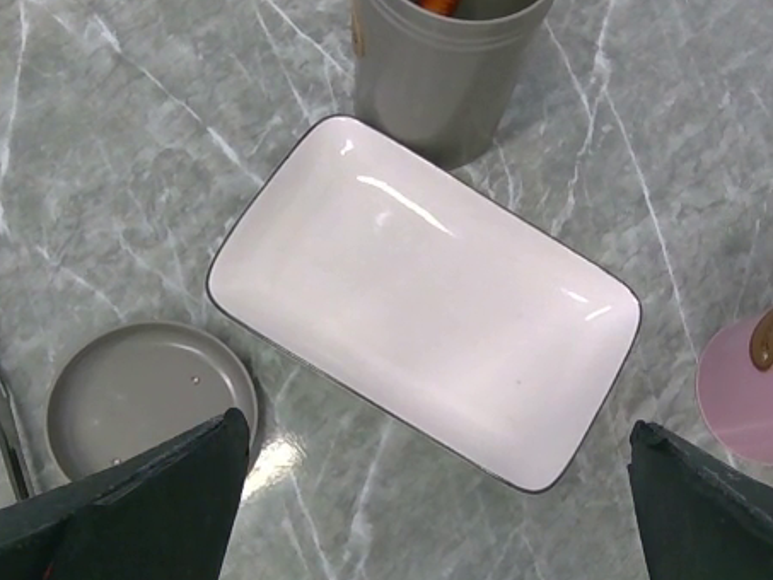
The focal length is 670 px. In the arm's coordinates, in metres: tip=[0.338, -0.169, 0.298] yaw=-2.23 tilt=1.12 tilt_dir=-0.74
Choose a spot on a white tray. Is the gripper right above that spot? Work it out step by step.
White tray: at (376, 268)
Where the gripper would land: (381, 482)
Gap right in the picture: about -0.010 m
Gap up in the picture: about 0.135 m
Picture right, in the arm's axes = (cos(yaw), sin(yaw)) = (cos(-2.23), sin(-2.23)) = (-0.612, -0.790)
Picture up, in the arm's axes = (-sin(yaw), cos(yaw)) = (0.790, -0.612)
Move = gap right * picture right + gap up * picture up = -0.010 * (-0.612, -0.790) + 0.135 * (0.790, -0.612) = (0.113, -0.075) m
New position = tip + move = (0.338, -0.169) + (0.113, -0.075) = (0.451, -0.244) m
Length of the move = sqrt(0.113^2 + (-0.075)^2) = 0.136 m
Lined up (within 0.02 m)? 0.136 >= 0.02, so no
